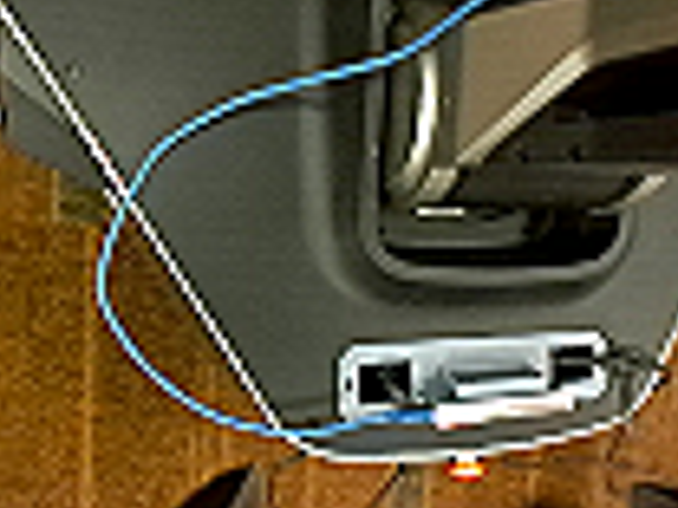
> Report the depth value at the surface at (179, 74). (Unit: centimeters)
36.9 centimeters
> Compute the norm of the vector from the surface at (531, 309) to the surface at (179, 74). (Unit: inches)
11.9 inches
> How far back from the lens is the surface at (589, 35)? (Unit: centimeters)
24.1 centimeters
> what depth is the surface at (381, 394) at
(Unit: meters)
0.413 meters
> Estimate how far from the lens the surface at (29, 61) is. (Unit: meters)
0.349 meters
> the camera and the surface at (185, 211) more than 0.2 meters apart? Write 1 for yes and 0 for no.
1
